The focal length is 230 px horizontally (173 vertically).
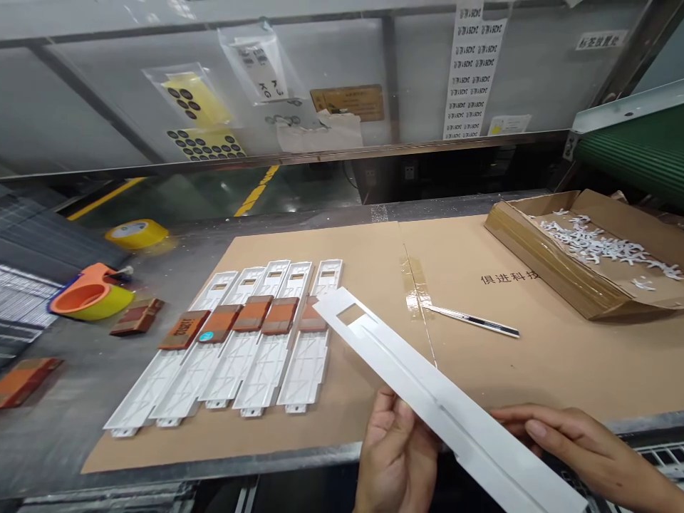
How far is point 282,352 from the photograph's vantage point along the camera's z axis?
39.5cm

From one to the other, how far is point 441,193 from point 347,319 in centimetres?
159.1

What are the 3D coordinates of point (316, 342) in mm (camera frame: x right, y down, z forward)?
(-36, 185, 388)

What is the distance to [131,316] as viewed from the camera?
54.4 centimetres

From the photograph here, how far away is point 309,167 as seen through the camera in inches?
95.15

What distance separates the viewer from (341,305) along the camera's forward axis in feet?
0.937

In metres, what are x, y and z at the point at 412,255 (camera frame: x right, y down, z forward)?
(0.159, -0.003, 0.487)

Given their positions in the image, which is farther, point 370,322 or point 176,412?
point 176,412

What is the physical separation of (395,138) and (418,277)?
0.447m

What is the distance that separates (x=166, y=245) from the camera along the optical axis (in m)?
0.767

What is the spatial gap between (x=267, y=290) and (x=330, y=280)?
0.129 meters

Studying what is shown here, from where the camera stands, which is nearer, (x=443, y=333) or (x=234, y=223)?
(x=443, y=333)

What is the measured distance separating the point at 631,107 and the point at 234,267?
0.968 meters

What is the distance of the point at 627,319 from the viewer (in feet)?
0.889

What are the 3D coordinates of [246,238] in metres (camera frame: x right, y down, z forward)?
(-0.248, -0.064, 0.700)

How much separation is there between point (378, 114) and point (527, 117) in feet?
1.131

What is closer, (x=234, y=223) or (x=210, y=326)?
(x=210, y=326)

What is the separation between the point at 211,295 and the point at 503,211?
0.666 m

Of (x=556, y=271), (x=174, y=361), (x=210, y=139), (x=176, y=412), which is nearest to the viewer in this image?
(x=556, y=271)

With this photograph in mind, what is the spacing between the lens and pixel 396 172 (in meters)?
0.864

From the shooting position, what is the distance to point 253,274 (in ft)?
1.830

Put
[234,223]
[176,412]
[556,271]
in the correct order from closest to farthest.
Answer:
[556,271] → [176,412] → [234,223]

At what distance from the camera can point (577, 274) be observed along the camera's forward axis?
0.940ft
